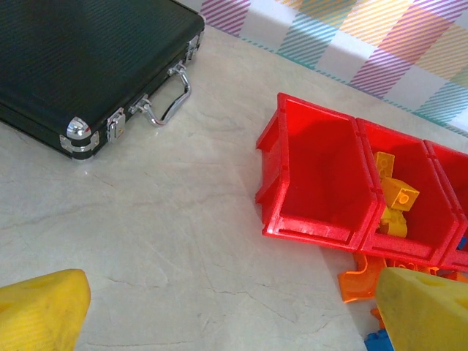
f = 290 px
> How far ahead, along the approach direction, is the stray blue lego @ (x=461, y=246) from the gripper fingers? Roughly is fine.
It's 240 mm.
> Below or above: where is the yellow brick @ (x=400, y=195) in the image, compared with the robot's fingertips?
In the image, the yellow brick @ (x=400, y=195) is above the robot's fingertips.
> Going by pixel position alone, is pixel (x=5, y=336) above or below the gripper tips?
In the image, pixel (x=5, y=336) is below the gripper tips.
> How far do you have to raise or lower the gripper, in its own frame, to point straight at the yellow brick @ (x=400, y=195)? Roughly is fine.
You'd move 123 mm down.
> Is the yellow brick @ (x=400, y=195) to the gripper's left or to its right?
Right, no doubt.
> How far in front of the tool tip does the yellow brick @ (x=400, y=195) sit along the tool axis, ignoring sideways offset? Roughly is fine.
272 mm or so.
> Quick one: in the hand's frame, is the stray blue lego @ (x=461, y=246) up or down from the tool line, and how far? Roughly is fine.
Go 186 mm down.
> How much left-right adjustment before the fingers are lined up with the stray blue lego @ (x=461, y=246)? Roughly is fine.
Something like 318 mm to the right.
